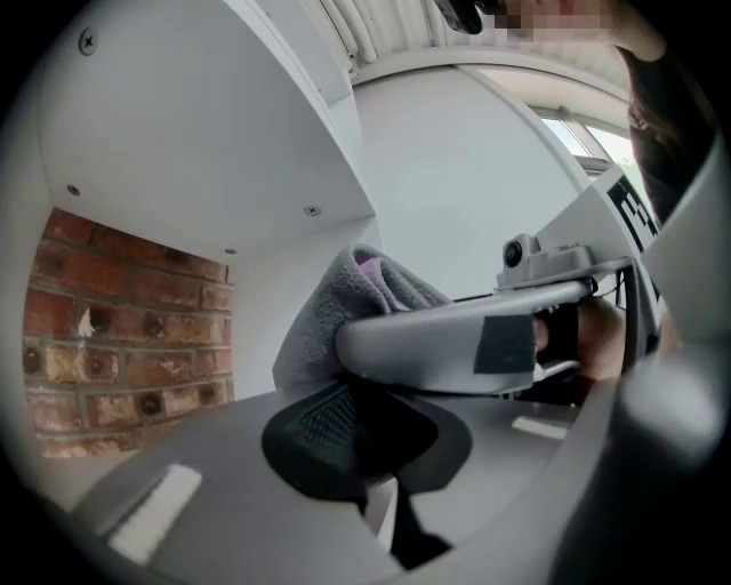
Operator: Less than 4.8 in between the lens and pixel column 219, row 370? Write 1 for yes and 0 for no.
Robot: 0
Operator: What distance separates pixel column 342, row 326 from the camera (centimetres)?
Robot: Approx. 9.5 cm.
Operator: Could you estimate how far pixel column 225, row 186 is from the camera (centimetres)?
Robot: Approx. 9.5 cm.
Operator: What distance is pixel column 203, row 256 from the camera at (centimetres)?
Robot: Approx. 18.2 cm.
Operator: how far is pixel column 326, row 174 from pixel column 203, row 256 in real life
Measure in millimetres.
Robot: Approx. 206 mm.
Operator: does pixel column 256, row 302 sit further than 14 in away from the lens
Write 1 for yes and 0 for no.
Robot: 0
